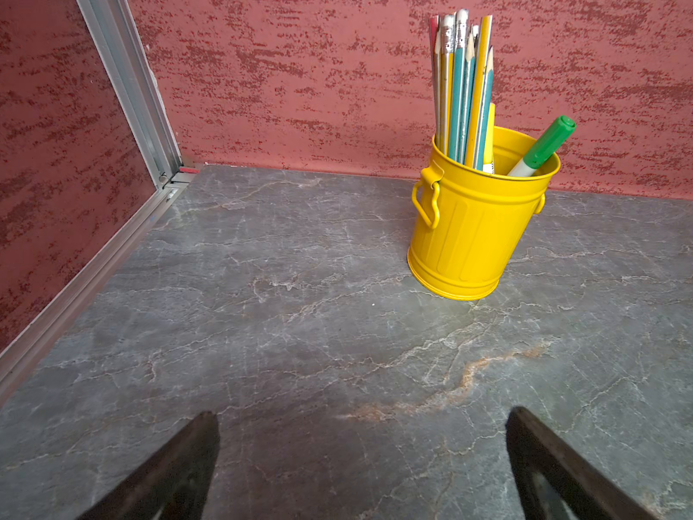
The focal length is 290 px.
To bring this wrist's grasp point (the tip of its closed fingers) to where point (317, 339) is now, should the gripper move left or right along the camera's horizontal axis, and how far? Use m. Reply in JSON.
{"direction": "left", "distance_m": 0.028}

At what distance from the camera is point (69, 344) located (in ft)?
0.736

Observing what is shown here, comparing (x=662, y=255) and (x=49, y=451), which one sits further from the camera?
(x=662, y=255)

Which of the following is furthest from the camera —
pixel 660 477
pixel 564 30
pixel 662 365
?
pixel 564 30

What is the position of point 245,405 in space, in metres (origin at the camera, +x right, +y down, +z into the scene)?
(-0.065, 0.089, 0.196)

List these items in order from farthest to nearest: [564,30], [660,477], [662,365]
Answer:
[564,30] → [662,365] → [660,477]

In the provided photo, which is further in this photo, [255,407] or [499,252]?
[499,252]

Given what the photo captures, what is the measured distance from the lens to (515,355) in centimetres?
22.4

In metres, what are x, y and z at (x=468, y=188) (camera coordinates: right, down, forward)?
(0.085, -0.046, 0.197)

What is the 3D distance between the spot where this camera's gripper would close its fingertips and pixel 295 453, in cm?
10.6

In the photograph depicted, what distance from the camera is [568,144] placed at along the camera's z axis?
396mm

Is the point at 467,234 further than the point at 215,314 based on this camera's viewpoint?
No

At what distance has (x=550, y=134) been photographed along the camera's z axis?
0.657ft

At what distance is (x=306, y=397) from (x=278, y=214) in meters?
0.203

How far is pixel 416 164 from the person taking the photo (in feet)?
1.418

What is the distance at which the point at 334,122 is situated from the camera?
1.314 ft

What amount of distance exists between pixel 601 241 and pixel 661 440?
216 millimetres

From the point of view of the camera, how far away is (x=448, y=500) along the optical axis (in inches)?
6.35

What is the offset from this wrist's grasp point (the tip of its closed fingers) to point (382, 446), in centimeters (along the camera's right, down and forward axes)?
(1.7, 5.8, 8.4)

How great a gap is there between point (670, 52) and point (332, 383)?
50.4 centimetres

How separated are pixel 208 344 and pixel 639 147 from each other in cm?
58.3

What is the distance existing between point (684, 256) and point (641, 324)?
0.153 meters

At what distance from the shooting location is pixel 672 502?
0.160 meters

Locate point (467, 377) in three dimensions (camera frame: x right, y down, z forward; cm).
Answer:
(9.0, 8.1, 21.1)

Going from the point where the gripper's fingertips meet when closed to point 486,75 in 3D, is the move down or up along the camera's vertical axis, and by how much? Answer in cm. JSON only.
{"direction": "up", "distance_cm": 16.8}

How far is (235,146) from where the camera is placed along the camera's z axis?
17.14 inches

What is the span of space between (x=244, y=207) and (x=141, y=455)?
0.238 meters
